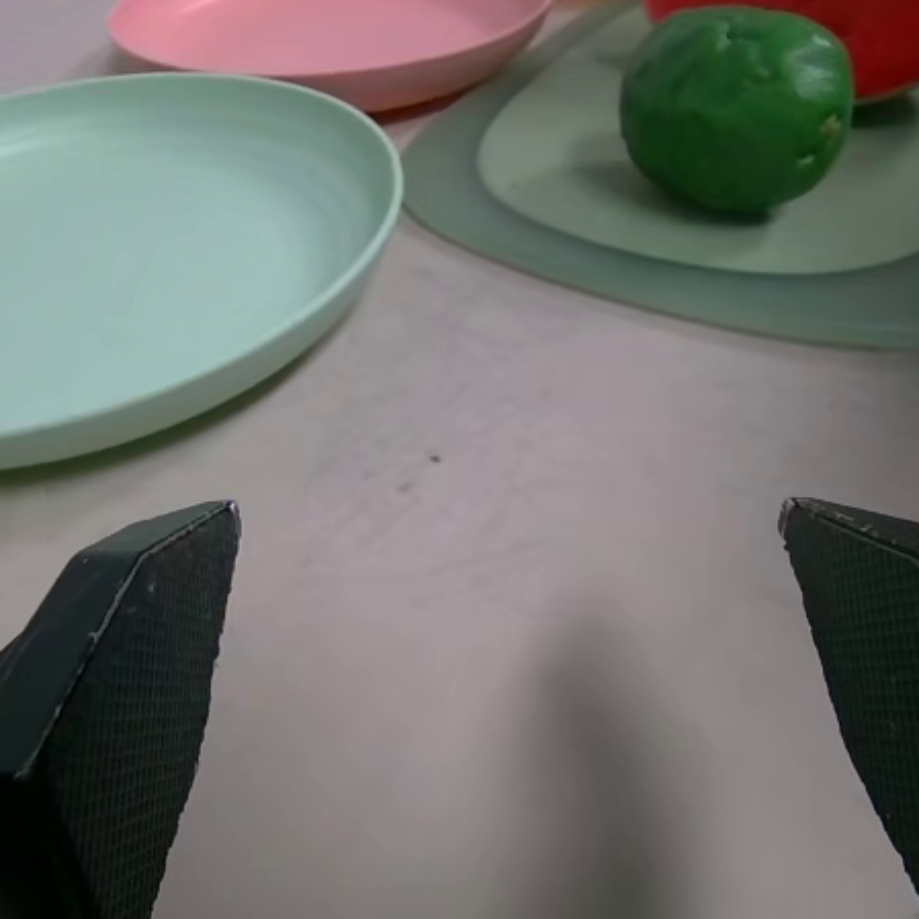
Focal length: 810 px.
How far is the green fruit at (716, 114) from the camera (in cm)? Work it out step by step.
True size ≈ 6.1 cm
Edge pixels: (619, 114), (852, 114)
Size in the image = 852 − 619 = 233 px
Distance = focal length × true size / size in the image = 810 × 6.1 / 233 = 21.2 cm
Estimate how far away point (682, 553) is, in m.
0.159
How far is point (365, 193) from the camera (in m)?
0.239
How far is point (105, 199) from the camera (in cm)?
26.3
